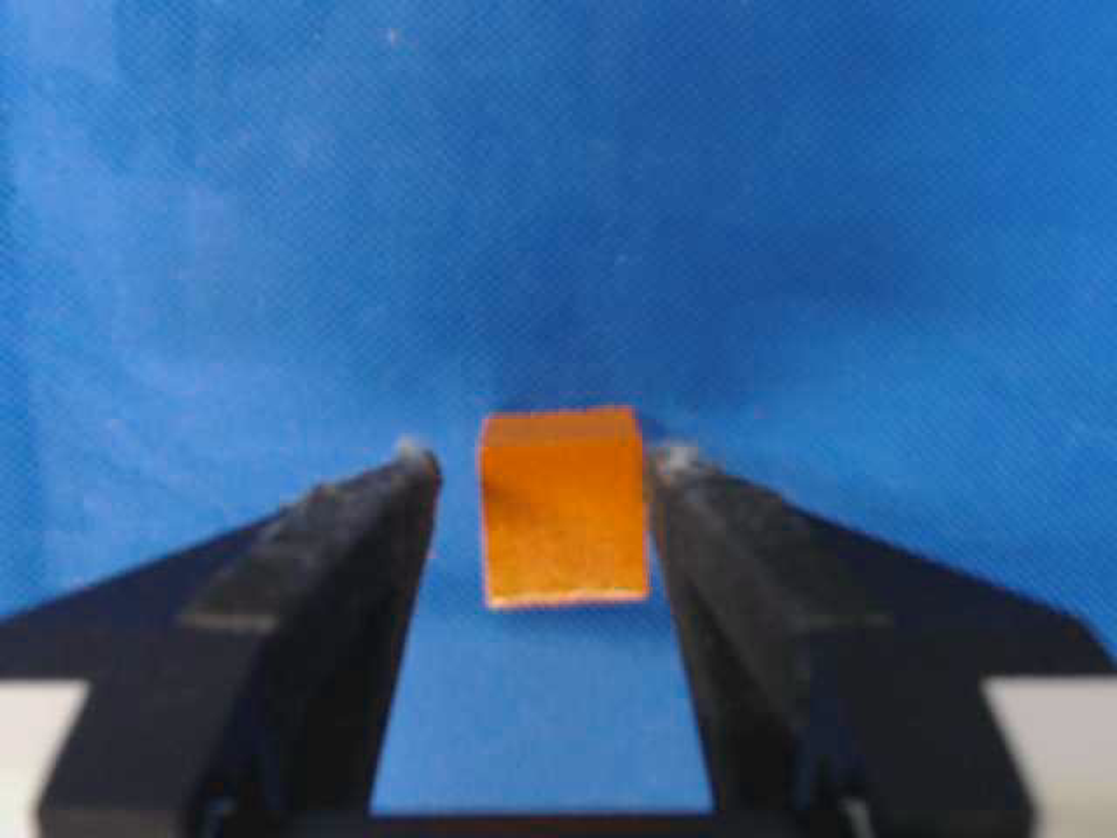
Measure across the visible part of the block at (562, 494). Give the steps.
Real size ~ 3.3 cm
Edge pixels: (559, 411), (568, 606)
Size in the image = sqrt((568 - 559)**2 + (606 - 411)**2) = 195 px
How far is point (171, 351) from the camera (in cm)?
18.8
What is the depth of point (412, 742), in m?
0.20
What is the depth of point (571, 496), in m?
0.17
